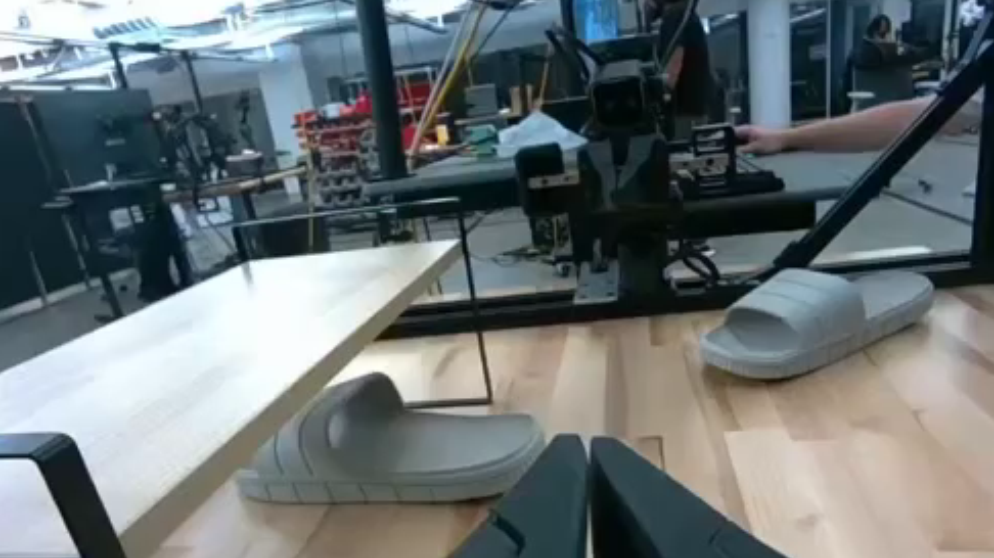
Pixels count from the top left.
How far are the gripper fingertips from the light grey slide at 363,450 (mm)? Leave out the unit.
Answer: 359
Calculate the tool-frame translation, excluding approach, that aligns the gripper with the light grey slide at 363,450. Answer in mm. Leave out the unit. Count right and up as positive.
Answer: -120, -161
